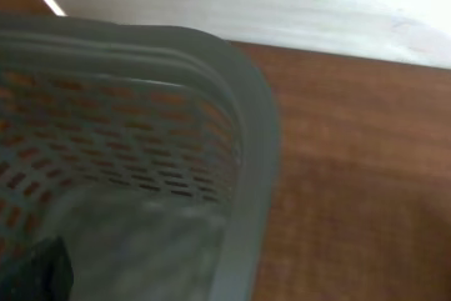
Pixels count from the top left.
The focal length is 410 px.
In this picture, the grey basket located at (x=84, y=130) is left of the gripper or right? left
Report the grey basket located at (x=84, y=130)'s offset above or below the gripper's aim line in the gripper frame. 0.085 m down
